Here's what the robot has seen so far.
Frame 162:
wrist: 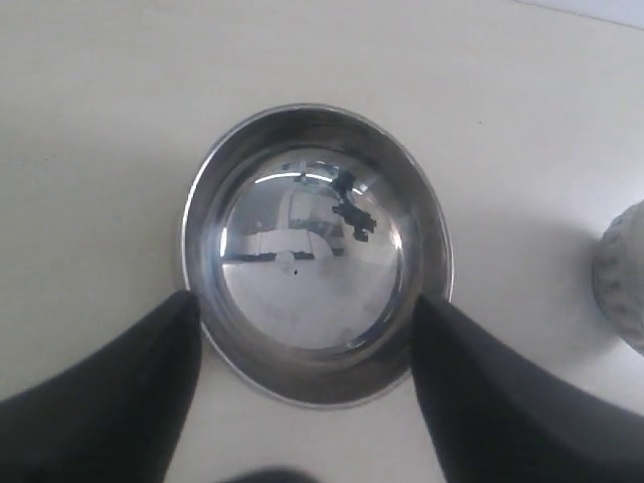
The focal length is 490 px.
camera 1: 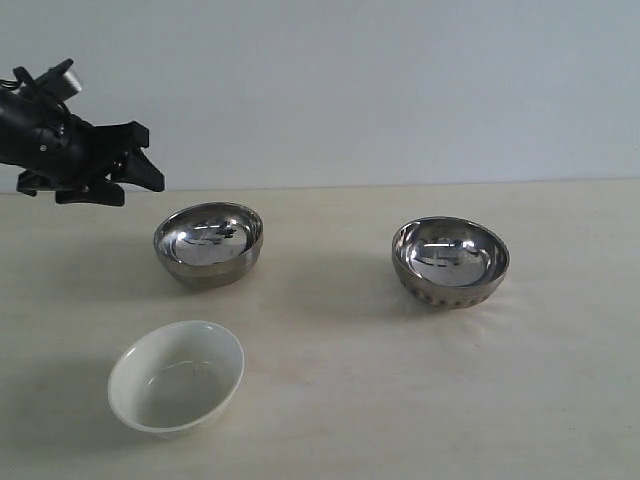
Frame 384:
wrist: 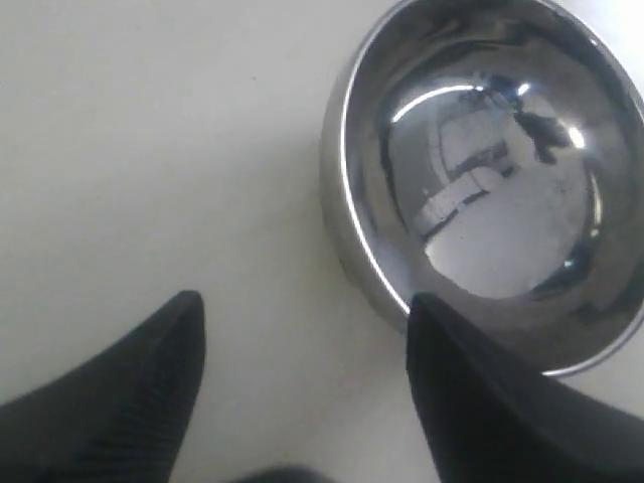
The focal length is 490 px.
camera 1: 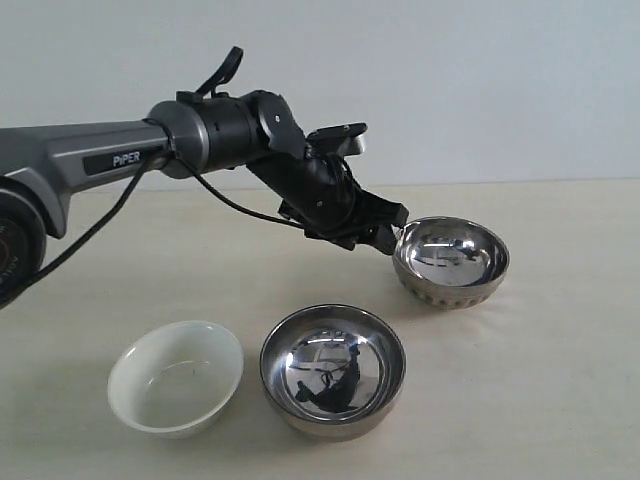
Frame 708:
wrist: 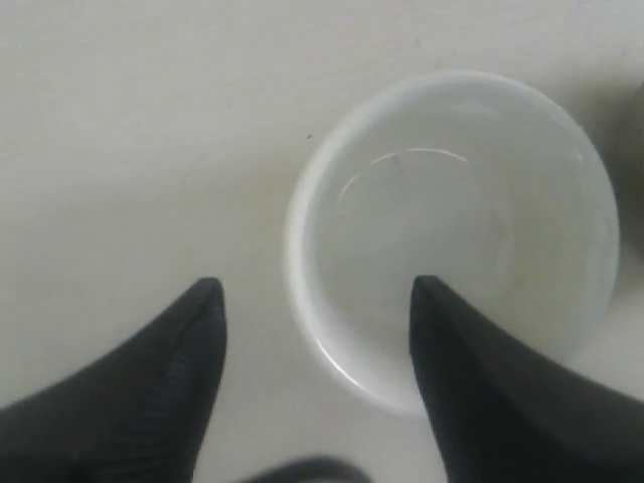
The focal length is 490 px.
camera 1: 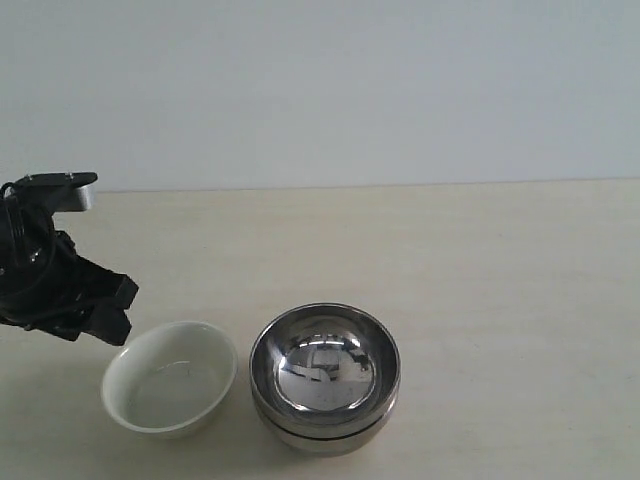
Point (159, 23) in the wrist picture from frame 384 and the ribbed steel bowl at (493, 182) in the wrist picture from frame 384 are 15.1 cm apart.
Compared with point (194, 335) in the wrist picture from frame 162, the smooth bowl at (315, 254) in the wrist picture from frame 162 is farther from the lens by 13.6 cm.
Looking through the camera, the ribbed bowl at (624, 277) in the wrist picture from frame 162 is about 35.5 cm away.
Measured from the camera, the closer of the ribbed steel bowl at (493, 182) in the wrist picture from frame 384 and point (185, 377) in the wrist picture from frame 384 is point (185, 377) in the wrist picture from frame 384.
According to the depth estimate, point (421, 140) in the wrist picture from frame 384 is 20.0 cm from the camera.
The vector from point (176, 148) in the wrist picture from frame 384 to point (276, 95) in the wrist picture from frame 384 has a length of 4.9 cm.
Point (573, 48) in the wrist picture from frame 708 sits 23.9 cm from the camera.
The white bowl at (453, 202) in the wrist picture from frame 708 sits 23.2 cm from the camera.
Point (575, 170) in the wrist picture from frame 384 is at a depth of 20.3 cm.
